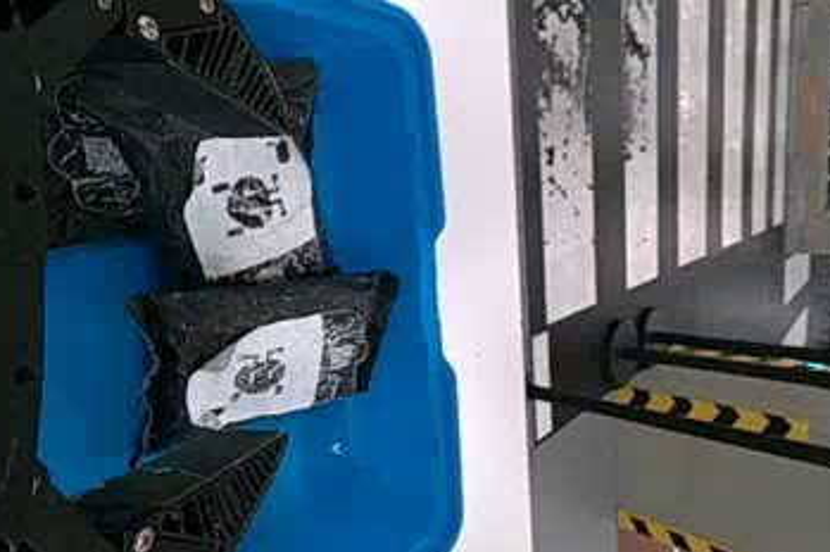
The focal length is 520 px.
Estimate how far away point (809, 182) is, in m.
5.99
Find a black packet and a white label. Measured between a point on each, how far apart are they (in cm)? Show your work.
Black packet: at (196, 322), depth ≈ 22.3 cm
White label: at (250, 212), depth ≈ 22.8 cm
Gap in the image plane ≈ 5.3 cm
Depth gap = 22.8 - 22.3 = 0.5 cm
Distance = √(gap in the image plane² + depth gap²) = √(5.3² + 0.5²) = 5.3 cm
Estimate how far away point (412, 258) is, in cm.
29.9
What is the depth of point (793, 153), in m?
5.73
